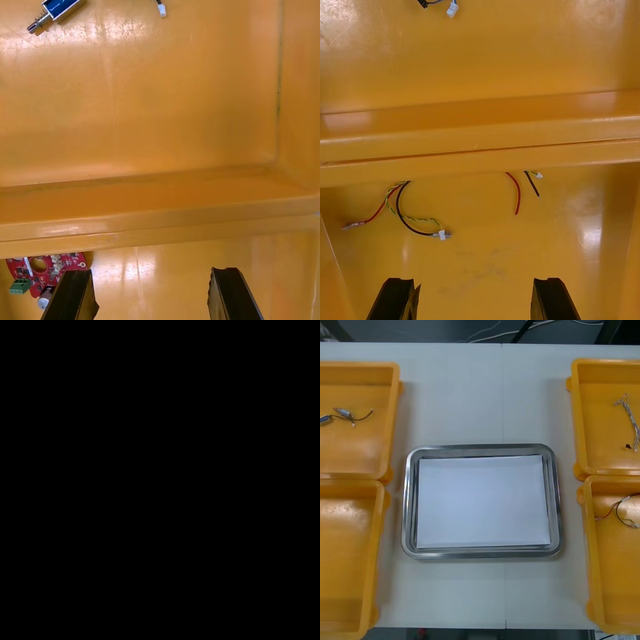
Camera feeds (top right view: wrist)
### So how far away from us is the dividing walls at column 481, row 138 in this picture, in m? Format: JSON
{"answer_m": 0.158}

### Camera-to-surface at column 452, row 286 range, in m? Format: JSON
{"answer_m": 0.282}

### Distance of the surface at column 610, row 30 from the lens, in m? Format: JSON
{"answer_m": 0.197}

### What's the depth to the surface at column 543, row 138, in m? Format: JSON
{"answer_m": 0.159}

